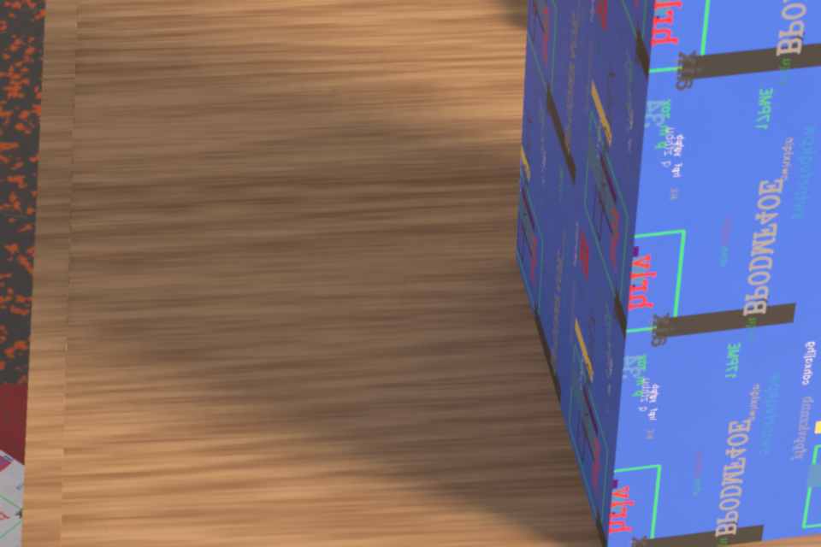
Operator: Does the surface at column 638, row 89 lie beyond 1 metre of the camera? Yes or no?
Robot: No.
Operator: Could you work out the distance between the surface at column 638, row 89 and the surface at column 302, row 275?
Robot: 0.157 metres.
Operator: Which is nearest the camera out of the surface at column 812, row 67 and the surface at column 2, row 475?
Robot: The surface at column 812, row 67.
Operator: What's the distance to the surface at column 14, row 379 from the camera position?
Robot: 2.265 metres.
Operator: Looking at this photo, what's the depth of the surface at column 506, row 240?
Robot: 0.634 metres.
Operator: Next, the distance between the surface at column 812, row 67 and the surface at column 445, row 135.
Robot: 0.190 metres.
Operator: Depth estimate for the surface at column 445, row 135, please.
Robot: 0.661 metres.
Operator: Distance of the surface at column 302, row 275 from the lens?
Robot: 0.624 metres.
